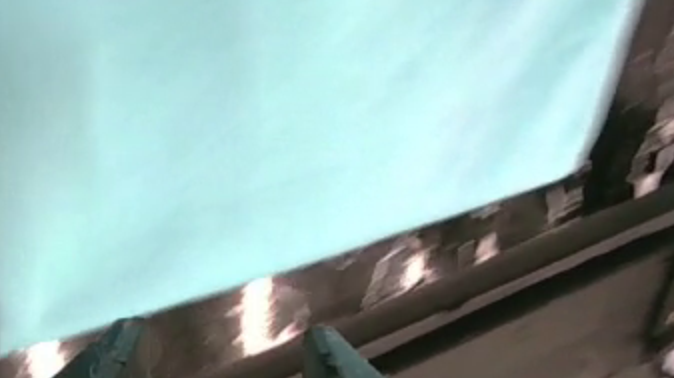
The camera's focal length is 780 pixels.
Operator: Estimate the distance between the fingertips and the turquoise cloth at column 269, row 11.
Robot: 101 mm
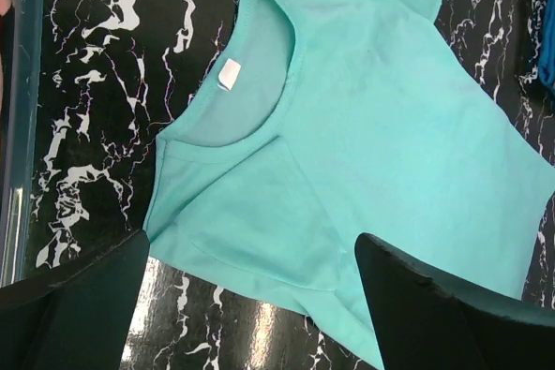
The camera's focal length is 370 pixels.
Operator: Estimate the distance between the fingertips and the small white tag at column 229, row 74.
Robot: 231 mm
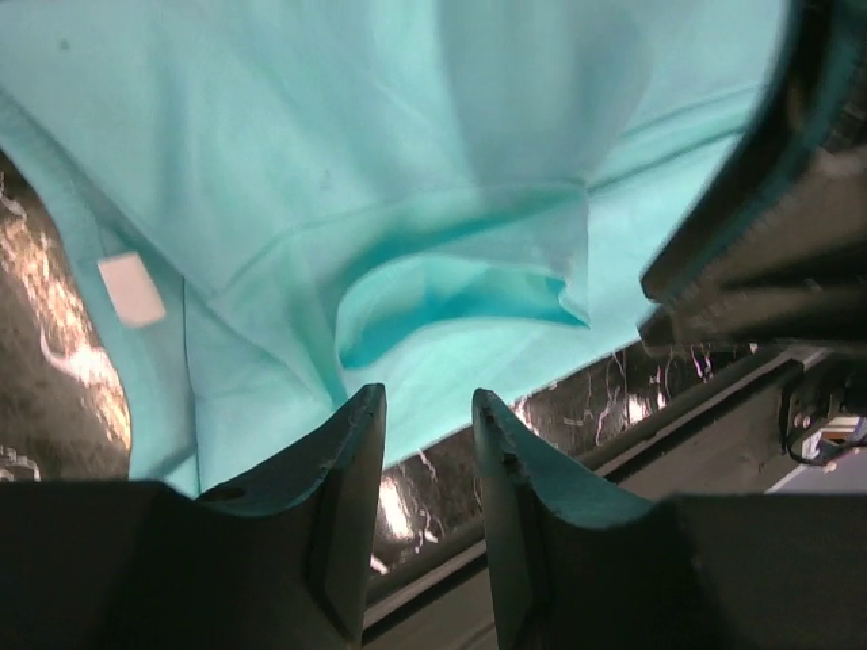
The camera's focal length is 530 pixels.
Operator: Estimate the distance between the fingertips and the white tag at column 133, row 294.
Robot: 118 mm
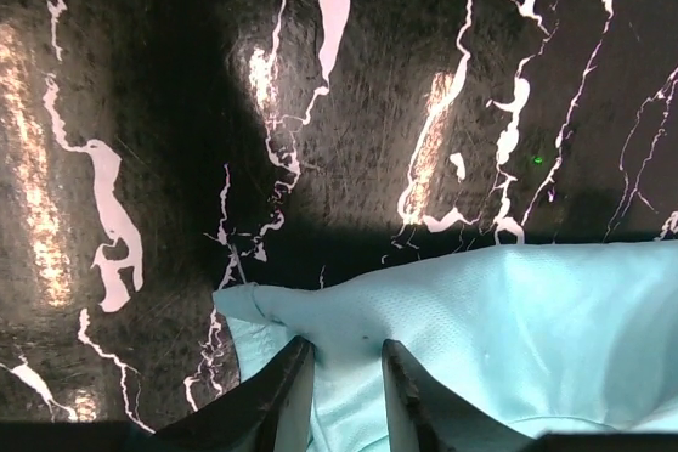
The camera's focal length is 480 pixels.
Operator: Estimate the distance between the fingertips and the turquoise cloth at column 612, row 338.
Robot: 152 mm
